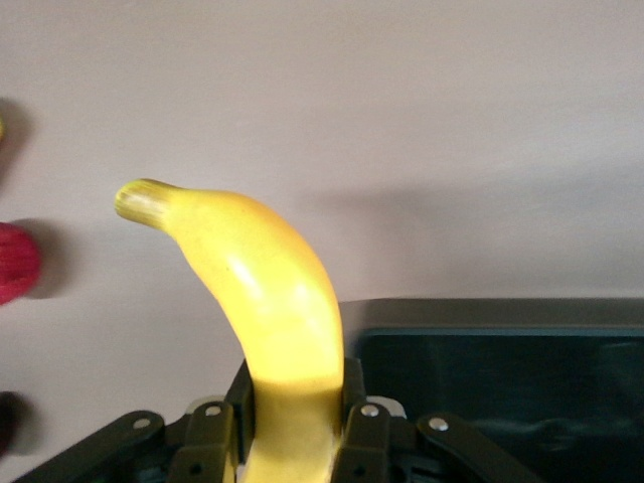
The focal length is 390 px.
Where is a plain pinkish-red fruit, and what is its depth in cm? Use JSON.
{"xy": [18, 249], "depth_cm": 30.6}
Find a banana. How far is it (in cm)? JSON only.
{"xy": [267, 279], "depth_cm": 13.1}
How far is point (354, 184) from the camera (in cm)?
30.4
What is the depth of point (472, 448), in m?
0.099
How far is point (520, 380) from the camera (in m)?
0.307
